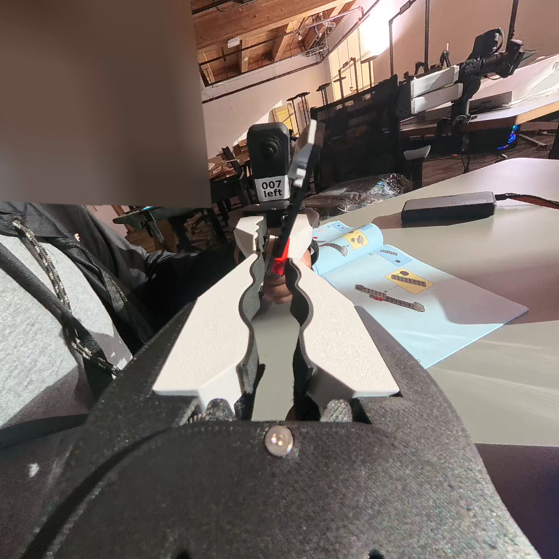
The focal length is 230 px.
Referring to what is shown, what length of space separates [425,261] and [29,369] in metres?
0.419

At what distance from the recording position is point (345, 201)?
919 millimetres

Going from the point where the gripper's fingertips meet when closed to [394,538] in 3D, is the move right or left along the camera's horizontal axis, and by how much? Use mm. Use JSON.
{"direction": "right", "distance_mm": 21}

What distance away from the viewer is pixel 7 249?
0.183m

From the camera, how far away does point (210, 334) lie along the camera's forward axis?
0.080 m

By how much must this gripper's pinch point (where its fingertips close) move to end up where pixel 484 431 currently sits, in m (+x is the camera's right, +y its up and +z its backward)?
(0.139, -0.116, -0.004)

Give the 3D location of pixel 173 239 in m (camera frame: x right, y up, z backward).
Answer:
(-1.104, 0.421, -2.447)

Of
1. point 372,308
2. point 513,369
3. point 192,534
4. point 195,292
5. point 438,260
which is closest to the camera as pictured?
point 192,534

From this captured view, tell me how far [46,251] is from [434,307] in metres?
0.388

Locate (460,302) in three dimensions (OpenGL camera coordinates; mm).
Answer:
(193, -24, -249)

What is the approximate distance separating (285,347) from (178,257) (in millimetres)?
247

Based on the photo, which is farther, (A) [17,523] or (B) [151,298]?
(B) [151,298]

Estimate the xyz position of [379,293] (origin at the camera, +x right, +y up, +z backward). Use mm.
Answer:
(125, -18, -295)

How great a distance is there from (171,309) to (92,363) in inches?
6.68

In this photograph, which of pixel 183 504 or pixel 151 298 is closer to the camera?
pixel 183 504

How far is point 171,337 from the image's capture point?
0.258 ft

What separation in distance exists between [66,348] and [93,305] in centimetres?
5.9

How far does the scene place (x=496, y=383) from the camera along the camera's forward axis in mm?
178

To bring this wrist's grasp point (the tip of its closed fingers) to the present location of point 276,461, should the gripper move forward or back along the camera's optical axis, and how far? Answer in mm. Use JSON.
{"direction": "back", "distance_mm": 105}

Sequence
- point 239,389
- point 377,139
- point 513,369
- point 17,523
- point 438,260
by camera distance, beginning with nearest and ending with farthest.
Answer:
point 239,389
point 17,523
point 513,369
point 438,260
point 377,139

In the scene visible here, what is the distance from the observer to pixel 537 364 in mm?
181

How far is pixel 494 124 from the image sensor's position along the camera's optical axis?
0.861 m

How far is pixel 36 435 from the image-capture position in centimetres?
15.6

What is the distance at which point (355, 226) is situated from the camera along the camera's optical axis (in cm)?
48.2

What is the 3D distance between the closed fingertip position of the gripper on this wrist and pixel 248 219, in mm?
93

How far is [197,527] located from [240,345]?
0.139ft
